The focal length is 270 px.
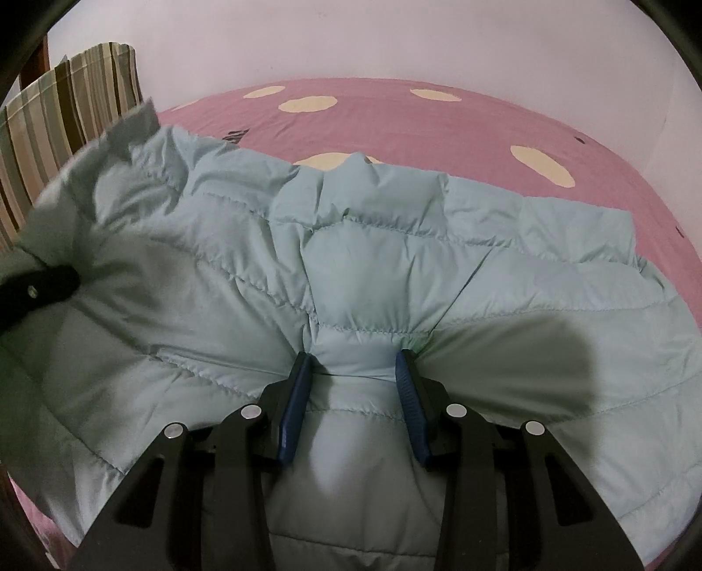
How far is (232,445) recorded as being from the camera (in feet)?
0.186

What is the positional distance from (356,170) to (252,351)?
111 mm

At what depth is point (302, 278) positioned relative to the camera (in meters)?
0.123

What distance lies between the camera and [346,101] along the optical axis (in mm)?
387

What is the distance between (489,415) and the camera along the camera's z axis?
9.3 centimetres

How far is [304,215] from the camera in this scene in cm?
13.6

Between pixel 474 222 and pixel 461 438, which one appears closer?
pixel 461 438

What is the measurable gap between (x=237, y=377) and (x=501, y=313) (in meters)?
0.119

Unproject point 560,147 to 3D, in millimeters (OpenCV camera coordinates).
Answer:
(386, -274, 334)

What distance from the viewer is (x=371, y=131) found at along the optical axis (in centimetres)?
30.2

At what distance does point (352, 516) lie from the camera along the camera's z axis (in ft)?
0.199

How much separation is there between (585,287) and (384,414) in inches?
4.90

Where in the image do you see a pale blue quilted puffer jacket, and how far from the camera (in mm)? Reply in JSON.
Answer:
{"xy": [395, 272], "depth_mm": 118}

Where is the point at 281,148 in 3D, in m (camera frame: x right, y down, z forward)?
(-0.088, -0.176, 0.281)

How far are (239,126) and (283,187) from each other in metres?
0.328

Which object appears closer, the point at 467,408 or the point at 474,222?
the point at 467,408

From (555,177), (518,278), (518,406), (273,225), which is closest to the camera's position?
(518,406)

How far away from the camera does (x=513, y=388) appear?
0.094m
